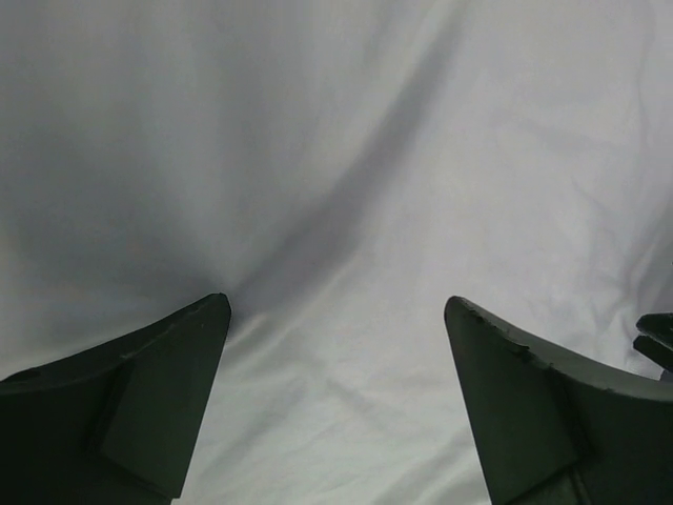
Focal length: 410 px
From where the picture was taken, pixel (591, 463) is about 66 mm away.
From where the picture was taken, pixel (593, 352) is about 329 mm away.
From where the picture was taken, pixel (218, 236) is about 142 mm away.
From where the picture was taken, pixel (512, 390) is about 95 mm away.
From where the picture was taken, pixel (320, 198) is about 158 mm away.
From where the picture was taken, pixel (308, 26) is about 135 mm away.
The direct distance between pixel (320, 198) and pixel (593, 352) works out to 292 mm.
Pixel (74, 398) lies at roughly 67 mm from the camera.
